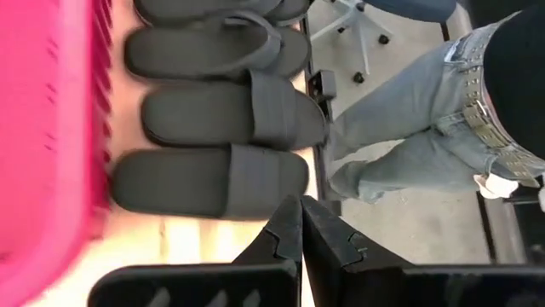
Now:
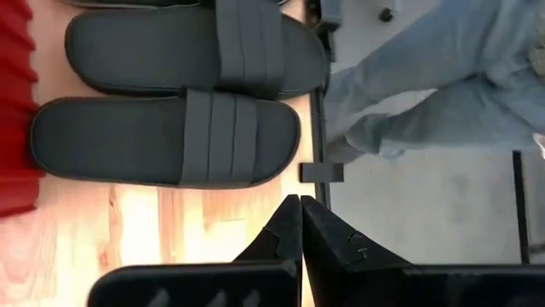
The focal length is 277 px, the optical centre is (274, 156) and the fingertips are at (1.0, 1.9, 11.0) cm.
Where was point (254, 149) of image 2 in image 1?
[277, 188]
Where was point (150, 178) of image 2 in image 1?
[199, 212]
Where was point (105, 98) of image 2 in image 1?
[170, 150]
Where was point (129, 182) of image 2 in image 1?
[183, 215]
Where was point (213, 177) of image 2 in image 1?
[247, 211]
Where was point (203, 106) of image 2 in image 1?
[242, 155]
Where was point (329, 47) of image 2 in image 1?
[327, 112]
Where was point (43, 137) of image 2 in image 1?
[120, 180]
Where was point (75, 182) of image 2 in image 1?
[134, 217]
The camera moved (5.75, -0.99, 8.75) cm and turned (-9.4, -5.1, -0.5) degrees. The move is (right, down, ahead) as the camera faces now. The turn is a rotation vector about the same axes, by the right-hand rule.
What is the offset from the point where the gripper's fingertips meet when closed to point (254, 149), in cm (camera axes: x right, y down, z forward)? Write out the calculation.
In image 1: (277, 188)
Lens distortion: small
Without the rotation = (277, 188) rotated by (9.4, 5.1, 0.5) degrees = (302, 143)
Shift in x = 302 − 254 = 48 px
Pixels from centre = 302 − 274 = 28 px
Depth = (focal length × move right − pixels from centre × move ahead) ÷ shift = (277 × 5.75 − 28 × 8.75) ÷ 48 = (1592.75 − 245) ÷ 48 = 1347.75 ÷ 48 = 28.1 cm
Right of the camera = (x − centre x) × depth ÷ focal length = (254 − 274) × 28.1 ÷ 277 = -2.0 cm
Down from the camera = (y − centre y) × depth ÷ focal length = (149 − 156) × 28.1 ÷ 277 = -0.7 cm
Offset = (right, down, depth) − fingertips = (-2.0, -0.7, 28.1) − (1.0, 1.9, 11.0) = (-3.0, -2.6, 17.1) cm
Would closing now pinch that exact spot? no
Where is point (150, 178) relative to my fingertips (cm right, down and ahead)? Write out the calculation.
In image 1: (199, 212)
Lens distortion: small
Without the rotation = (199, 212) rotated by (9.4, 5.1, 0.5) degrees = (226, 165)
Shift in x = 226 − 150 = 76 px
Pixels from centre = 226 − 274 = -48 px
Depth = (focal length × move right − pixels from centre × move ahead) ÷ shift = (277 × 5.75 − (-48) × 8.75) ÷ 76 = (1592.75 − (-420)) ÷ 76 = 2012.75 ÷ 76 = 26.5 cm
Right of the camera ≈ -12.0 cm
Down from the camera ≈ 2.2 cm
Offset = (right, down, depth) − fingertips = (-12.0, 2.2, 26.5) − (1.0, 1.9, 11.0) = (-13.0, 0.3, 15.5) cm
Would closing now pinch that exact spot? no
